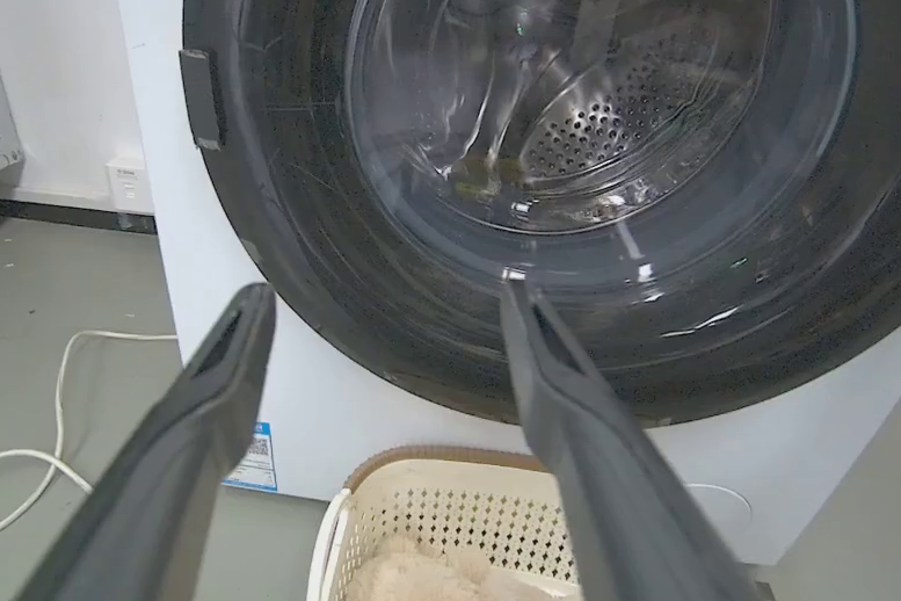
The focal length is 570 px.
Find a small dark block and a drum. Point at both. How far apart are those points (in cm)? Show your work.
Small dark block: pixel (200, 101), depth ≈ 34.3 cm
Drum: pixel (629, 107), depth ≈ 39.4 cm
Gap across the image ≈ 28.1 cm
Depth gap = 39.4 - 34.3 = 5.1 cm
Total distance = √(gap across the image² + depth gap²) = √(28.1² + 5.1²) = 28.6 cm
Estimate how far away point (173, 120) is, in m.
0.395
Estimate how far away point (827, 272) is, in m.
0.347
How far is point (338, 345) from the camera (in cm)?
43.5
